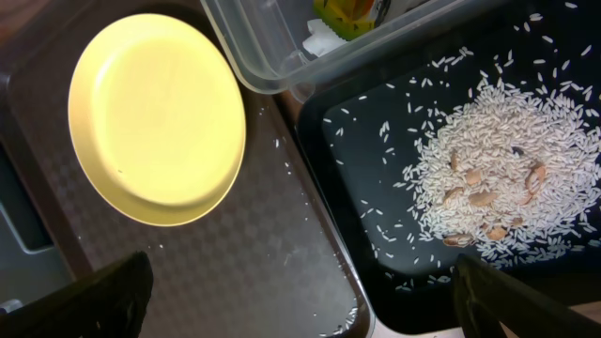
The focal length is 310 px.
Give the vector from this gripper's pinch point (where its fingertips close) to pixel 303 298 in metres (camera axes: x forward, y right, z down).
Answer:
(0.183, 0.006, 0.085)

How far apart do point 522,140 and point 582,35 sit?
0.237ft

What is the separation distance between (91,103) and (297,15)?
0.217 meters

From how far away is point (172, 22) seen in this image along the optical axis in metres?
0.254

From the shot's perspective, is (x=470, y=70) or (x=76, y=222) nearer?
(x=470, y=70)

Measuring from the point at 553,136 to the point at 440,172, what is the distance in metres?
0.075

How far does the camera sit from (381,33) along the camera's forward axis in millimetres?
155

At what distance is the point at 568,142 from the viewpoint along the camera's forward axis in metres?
0.204

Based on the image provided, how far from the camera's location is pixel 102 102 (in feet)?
0.975

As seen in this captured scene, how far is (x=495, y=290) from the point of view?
7.5 centimetres

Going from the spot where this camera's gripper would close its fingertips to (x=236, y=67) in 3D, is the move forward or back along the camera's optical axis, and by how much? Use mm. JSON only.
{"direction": "forward", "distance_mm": 60}

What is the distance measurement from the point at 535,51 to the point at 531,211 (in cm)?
11.1

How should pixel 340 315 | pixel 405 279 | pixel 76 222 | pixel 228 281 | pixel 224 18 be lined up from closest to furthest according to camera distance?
pixel 224 18 < pixel 405 279 < pixel 340 315 < pixel 228 281 < pixel 76 222

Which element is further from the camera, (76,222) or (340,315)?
(76,222)

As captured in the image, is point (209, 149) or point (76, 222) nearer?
point (209, 149)

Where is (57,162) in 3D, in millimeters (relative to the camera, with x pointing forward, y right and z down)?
(330, -262, -5)

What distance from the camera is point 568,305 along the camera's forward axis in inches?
8.52

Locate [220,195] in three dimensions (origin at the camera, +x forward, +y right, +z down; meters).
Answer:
(0.274, -0.070, 0.025)

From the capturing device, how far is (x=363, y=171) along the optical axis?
0.245 m

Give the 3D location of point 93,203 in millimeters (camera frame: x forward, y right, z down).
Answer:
(326, -220, 38)

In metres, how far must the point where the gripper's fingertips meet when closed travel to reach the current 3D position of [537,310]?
0.060

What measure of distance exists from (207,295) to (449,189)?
0.811ft

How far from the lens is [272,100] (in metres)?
0.253

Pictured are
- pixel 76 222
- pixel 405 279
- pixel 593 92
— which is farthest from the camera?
pixel 76 222

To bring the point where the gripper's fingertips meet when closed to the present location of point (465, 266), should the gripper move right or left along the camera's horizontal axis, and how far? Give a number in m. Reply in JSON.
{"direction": "right", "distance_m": 0.049}

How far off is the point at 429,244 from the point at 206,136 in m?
0.210

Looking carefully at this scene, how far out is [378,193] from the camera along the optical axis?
0.802ft
